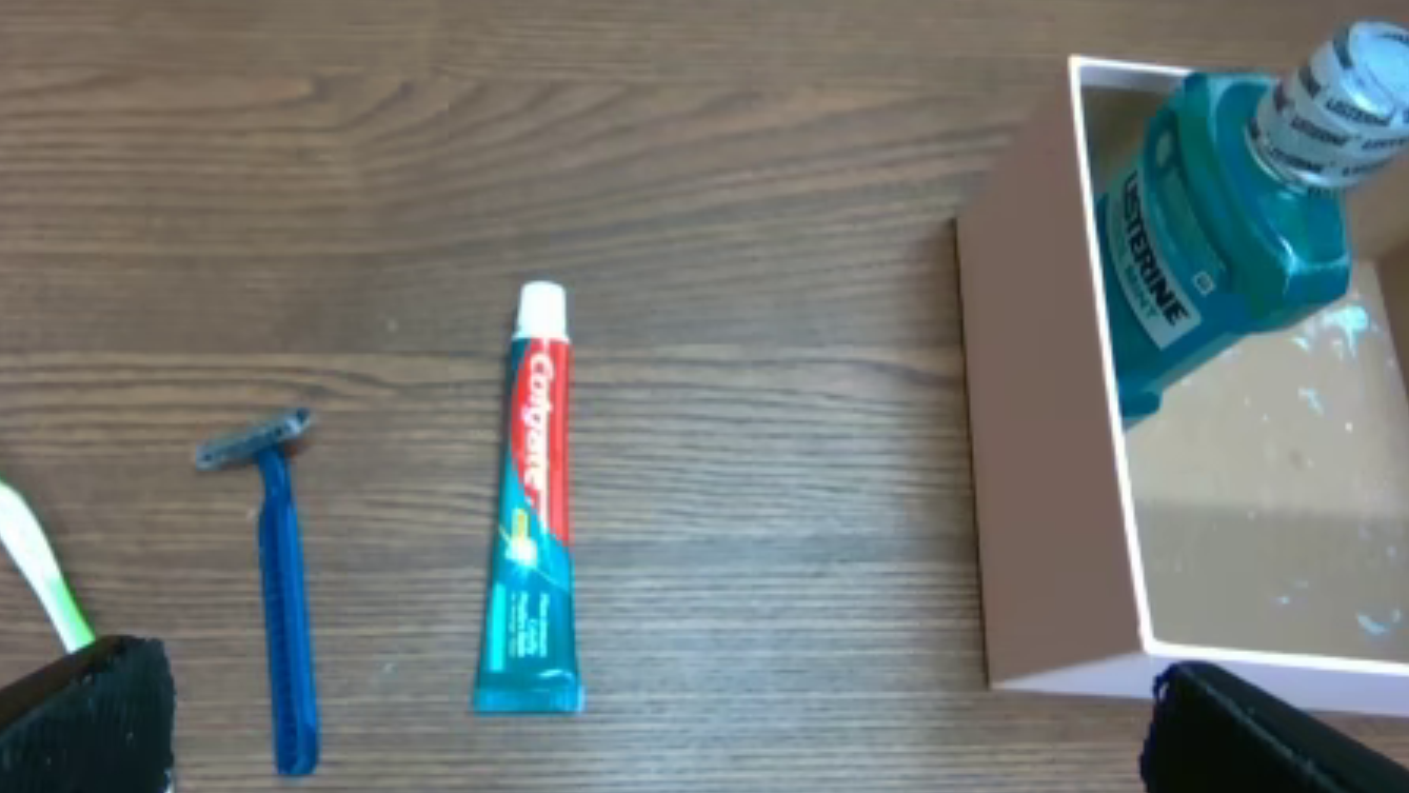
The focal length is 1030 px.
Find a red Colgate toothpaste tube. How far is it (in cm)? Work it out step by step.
Location: (529, 677)
Edge pixels: (529, 285), (529, 712)
Size in pixels = 712 - 285 = 427 px
Physical size ≈ 14.3 cm
Distance = focal length * physical size / size in pixels = 1030 * 14.3 / 427 = 34.5 cm
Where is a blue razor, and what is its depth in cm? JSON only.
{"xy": [260, 443], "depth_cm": 34.8}
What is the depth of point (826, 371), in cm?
38.7
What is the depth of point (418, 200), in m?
0.398
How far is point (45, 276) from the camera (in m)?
0.372
